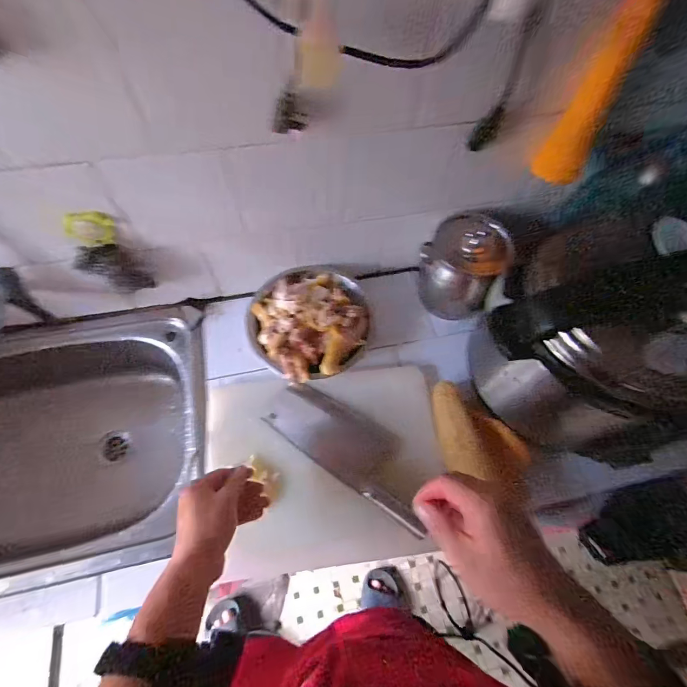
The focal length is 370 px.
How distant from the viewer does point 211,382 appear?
2.032ft

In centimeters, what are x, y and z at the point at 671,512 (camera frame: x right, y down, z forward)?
(42.0, 21.6, 47.7)

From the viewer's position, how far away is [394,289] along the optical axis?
749mm

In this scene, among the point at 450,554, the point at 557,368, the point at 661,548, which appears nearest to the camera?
the point at 450,554

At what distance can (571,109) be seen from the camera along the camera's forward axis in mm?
480

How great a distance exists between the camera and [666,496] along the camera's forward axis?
47.5cm

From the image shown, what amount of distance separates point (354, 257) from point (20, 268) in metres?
0.52

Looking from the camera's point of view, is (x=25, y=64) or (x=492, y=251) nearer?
(x=25, y=64)

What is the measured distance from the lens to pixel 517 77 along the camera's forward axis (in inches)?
16.95

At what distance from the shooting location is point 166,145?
433 millimetres

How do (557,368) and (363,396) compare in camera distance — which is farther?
(363,396)

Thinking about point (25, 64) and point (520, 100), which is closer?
point (25, 64)

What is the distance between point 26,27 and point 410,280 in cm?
58.9

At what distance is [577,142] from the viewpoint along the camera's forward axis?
0.50 m

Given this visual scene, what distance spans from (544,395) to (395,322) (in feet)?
1.00

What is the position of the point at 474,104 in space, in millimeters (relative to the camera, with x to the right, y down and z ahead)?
(163, -299, 464)

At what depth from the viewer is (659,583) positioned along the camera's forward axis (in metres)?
0.51

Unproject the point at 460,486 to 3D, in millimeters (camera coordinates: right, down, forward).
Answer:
(101, 124, 323)

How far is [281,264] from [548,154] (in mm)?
441

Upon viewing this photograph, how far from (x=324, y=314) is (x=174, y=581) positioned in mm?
382

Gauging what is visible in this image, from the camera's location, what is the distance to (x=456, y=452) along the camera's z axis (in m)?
0.56

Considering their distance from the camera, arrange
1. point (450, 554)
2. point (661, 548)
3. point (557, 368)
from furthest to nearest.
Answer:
point (661, 548) → point (557, 368) → point (450, 554)

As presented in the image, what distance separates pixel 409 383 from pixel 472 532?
35.1cm
